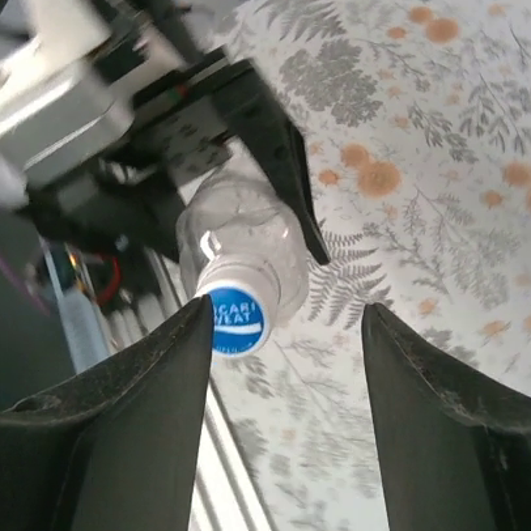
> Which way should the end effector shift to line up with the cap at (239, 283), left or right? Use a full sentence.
To bring the tool in line with the cap at (239, 283), nudge it left.
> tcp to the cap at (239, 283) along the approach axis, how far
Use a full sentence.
Measured along the approach axis, the fingertips are short of the cap at (239, 283) by 1.9 centimeters.
